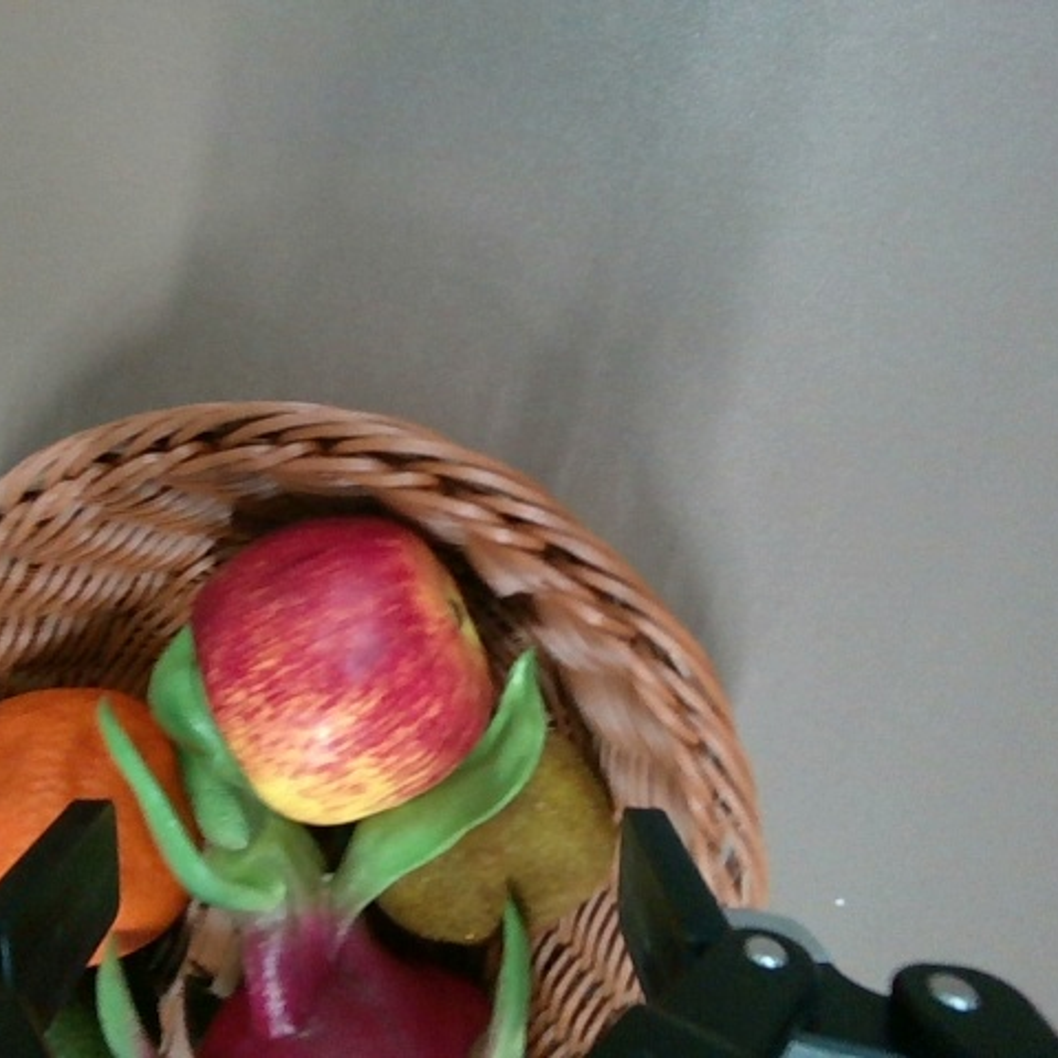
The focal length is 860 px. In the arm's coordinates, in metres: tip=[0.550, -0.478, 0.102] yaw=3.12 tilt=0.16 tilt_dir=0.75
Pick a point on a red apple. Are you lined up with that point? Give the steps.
Red apple: pixel (344, 673)
Spot straight below the gripper: (392, 790)
Gap right in the image ≈ -0.009 m
Gap up in the image ≈ 0.030 m
Image right, in the arm's axes = (cos(yaw), sin(yaw)) = (cos(3.12), sin(3.12)) = (-1.000, 0.022)
Image up, in the arm's axes = (-sin(yaw), cos(yaw)) = (-0.022, -1.000)
Move = gap right · image right + gap up · image up = -0.009 · (-1.000, 0.022) + 0.030 · (-0.022, -1.000) = (0.008, -0.030) m
Target = tip + move = (0.550, -0.478) + (0.008, -0.030) = (0.558, -0.508) m
Distance to move = √(0.008² + (-0.030)²) = 0.031 m
Lined up (within 0.02 m)? 0.031 ≥ 0.02, so no
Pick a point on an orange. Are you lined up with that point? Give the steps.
Orange: pixel (31, 754)
Spot straight below the gripper: (392, 790)
Gap right in the image ≈ -0.096 m
Gap up in the image ≈ -0.001 m
Image right, in the arm's axes = (cos(yaw), sin(yaw)) = (cos(3.12), sin(3.12)) = (-1.000, 0.022)
Image up, in the arm's axes = (-sin(yaw), cos(yaw)) = (-0.022, -1.000)
Move = gap right · image right + gap up · image up = -0.096 · (-1.000, 0.022) + (-0.001) · (-0.022, -1.000) = (0.096, -0.001) m
Target = tip + move = (0.550, -0.478) + (0.096, -0.001) = (0.646, -0.479) m
Distance to move = √(0.096² + (-0.001)²) = 0.096 m
Lined up (within 0.02 m)? 0.096 ≥ 0.02, so no
